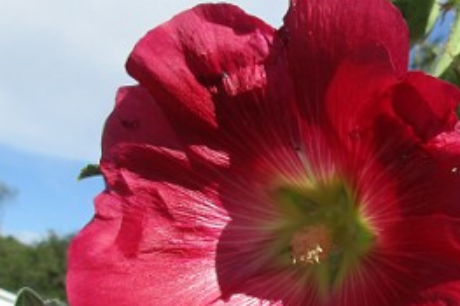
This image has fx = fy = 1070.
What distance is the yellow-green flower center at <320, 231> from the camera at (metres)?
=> 0.276 m.
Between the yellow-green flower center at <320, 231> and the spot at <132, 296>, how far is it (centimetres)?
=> 5.6 cm.
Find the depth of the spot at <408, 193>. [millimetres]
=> 240 mm.
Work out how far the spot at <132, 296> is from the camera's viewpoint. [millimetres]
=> 244 mm.
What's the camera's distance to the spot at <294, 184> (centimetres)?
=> 27.6 cm.
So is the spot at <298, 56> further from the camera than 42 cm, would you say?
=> No.
